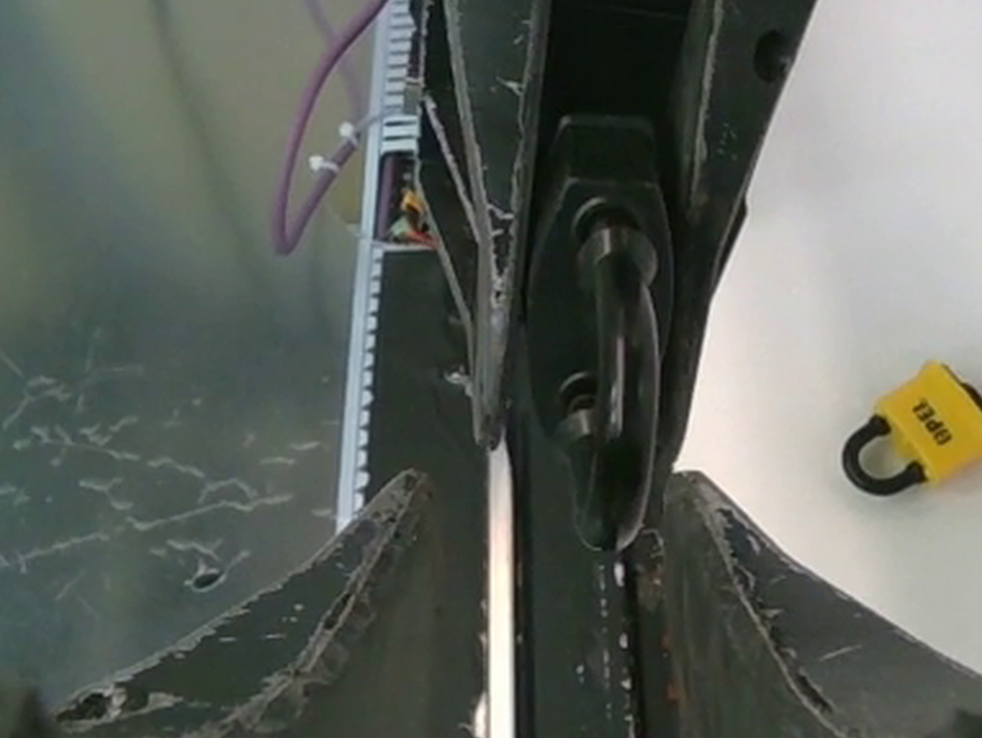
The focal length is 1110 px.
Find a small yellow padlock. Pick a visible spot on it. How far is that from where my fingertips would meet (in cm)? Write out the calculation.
Where the fingertips would meet: pixel (548, 490), depth ≈ 14.9 cm
Small yellow padlock: pixel (934, 417), depth ≈ 48.5 cm
Forward = object depth − fingertip depth = 48.5 − 14.9 = 33.6 cm
Right of the fingertips ≈ 16.7 cm
Down from the fingertips ≈ 0.9 cm
Total distance = √(forward² + right² + down²) = √(33.6² + 16.7² + 0.9²) = 37.5 cm
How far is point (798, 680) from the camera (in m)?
0.078
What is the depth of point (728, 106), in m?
0.206
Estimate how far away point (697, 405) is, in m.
0.523
